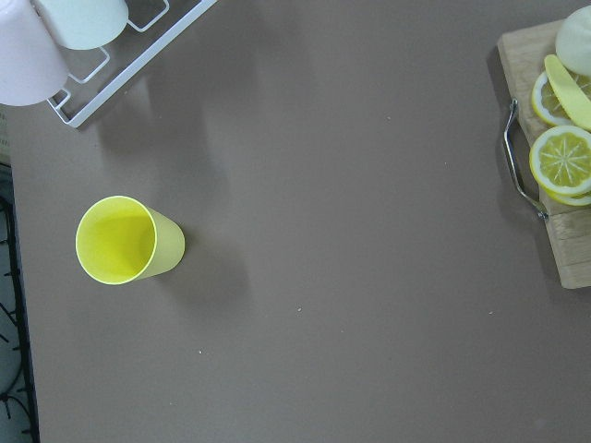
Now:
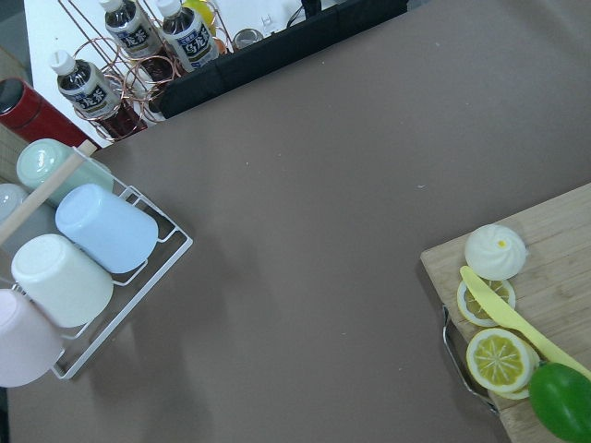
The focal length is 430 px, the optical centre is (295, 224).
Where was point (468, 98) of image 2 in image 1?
out of view
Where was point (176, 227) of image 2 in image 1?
out of view
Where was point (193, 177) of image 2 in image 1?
out of view
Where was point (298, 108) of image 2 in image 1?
out of view
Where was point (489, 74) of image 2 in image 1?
out of view
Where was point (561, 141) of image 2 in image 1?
out of view
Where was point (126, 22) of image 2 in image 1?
out of view
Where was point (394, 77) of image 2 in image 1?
out of view
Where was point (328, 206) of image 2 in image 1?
out of view
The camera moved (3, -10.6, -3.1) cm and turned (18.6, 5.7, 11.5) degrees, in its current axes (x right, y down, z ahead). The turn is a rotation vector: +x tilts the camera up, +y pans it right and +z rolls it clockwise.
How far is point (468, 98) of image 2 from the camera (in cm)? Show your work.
In image 1: out of view, so can't triangulate
Depth by eye ~ 57.2 cm
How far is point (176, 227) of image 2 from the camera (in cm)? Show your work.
In image 1: out of view, so can't triangulate
Depth by eye ~ 54.5 cm
